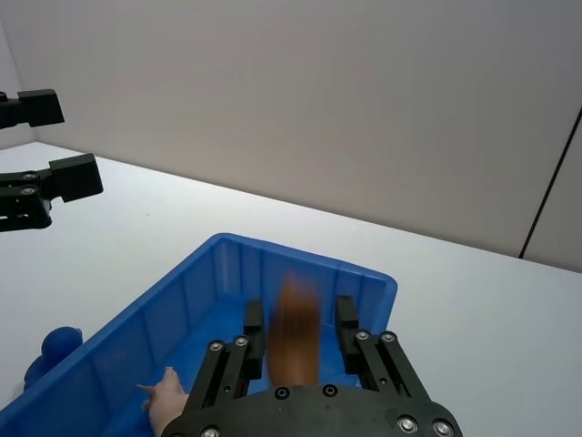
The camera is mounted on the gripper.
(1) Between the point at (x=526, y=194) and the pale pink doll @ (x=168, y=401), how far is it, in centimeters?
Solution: roughly 45.0 centimeters
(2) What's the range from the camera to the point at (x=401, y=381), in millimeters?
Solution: Close to 119 millimeters.
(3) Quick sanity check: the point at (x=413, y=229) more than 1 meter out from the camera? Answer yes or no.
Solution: No.
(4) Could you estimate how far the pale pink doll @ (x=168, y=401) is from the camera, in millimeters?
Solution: Approximately 238 millimeters.
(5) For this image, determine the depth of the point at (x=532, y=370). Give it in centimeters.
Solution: The point at (x=532, y=370) sits about 31.9 centimeters away.
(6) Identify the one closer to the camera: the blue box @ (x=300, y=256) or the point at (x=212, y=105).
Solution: Closer: the blue box @ (x=300, y=256)
